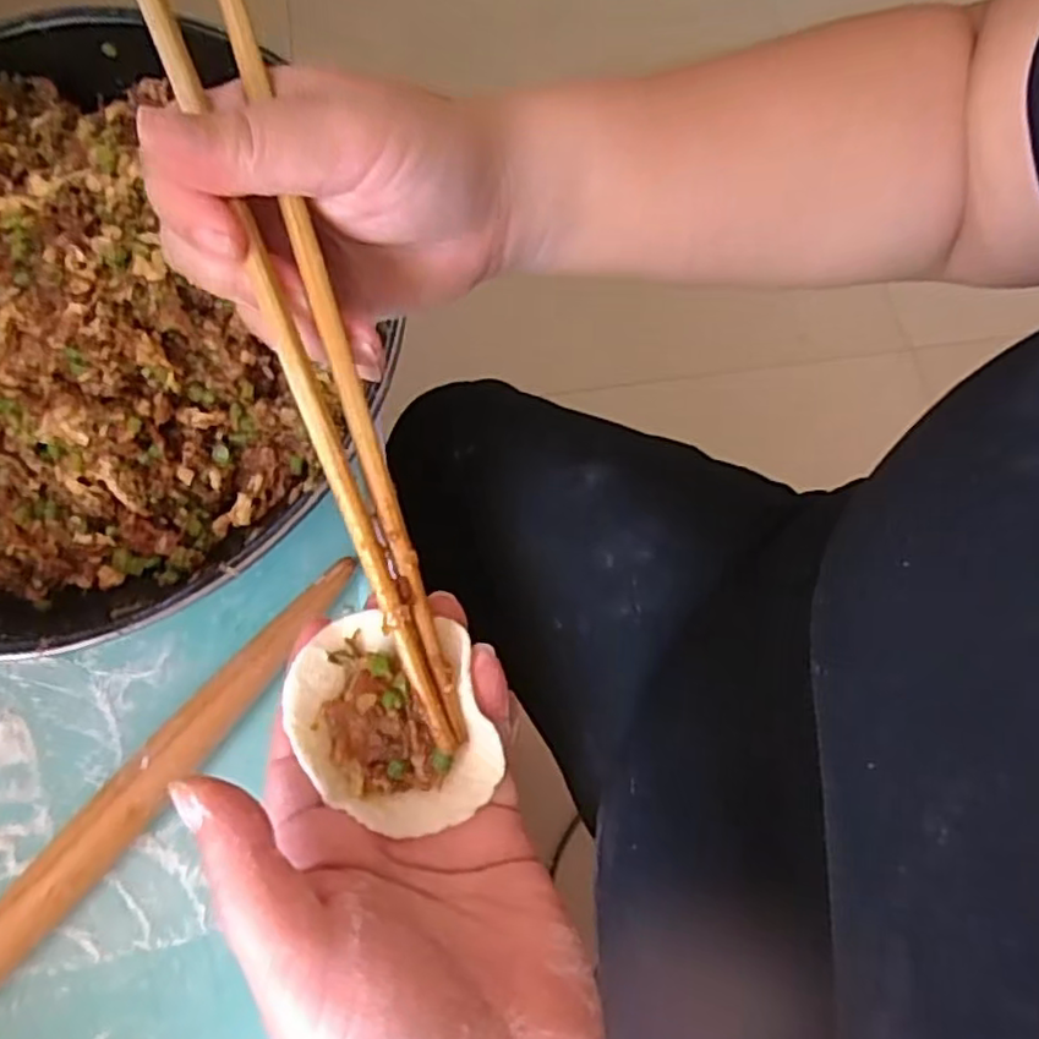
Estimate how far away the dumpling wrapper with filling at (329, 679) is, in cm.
22.4
